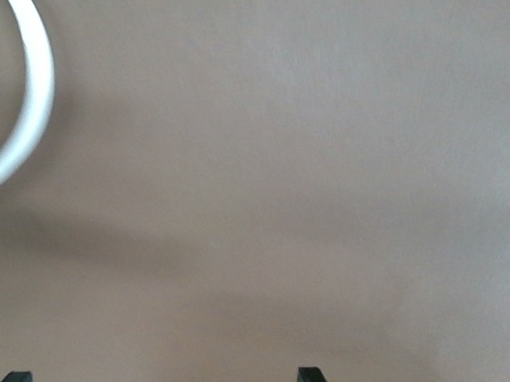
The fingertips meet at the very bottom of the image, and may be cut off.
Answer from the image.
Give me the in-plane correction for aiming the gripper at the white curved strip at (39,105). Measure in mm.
Move 79 mm to the left and 114 mm up to align with the white curved strip at (39,105).
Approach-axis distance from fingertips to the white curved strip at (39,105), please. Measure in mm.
The white curved strip at (39,105): 99 mm.
